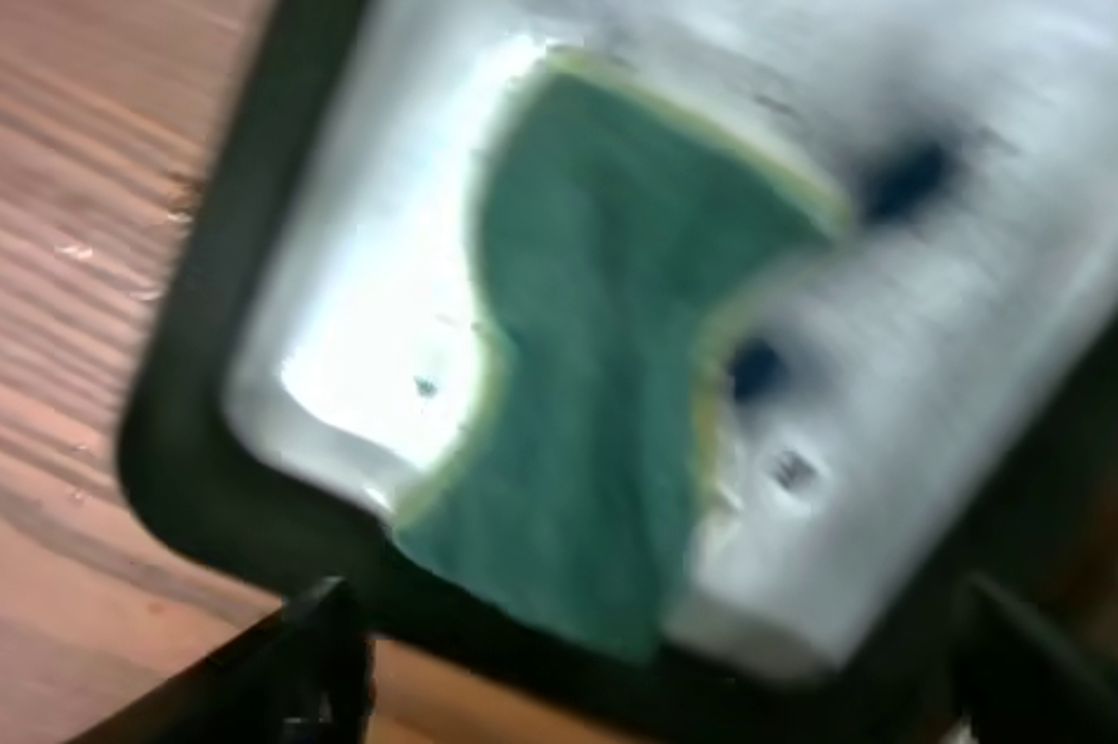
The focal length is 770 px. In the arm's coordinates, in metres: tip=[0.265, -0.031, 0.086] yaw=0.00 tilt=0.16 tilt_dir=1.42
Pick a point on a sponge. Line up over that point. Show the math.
Sponge: at (601, 372)
Spot straight below the gripper: (649, 415)
Gap right in the image ≈ -0.010 m
Gap up in the image ≈ 0.009 m
Image right, in the arm's axes = (cos(yaw), sin(yaw)) = (cos(0.00), sin(0.00)) = (1.000, 0.000)
Image up, in the arm's axes = (-sin(yaw), cos(yaw)) = (0.000, 1.000)
Move = gap right * image right + gap up * image up = -0.010 * (1.000, 0.000) + 0.009 * (0.000, 1.000) = (-0.010, 0.009) m
New position = tip + move = (0.265, -0.031) + (-0.010, 0.009) = (0.255, -0.022) m
Length of the move = sqrt((-0.010)^2 + 0.009^2) = 0.013 m
Lined up to begin with (within 0.02 m)? 0.013 < 0.02, so yes
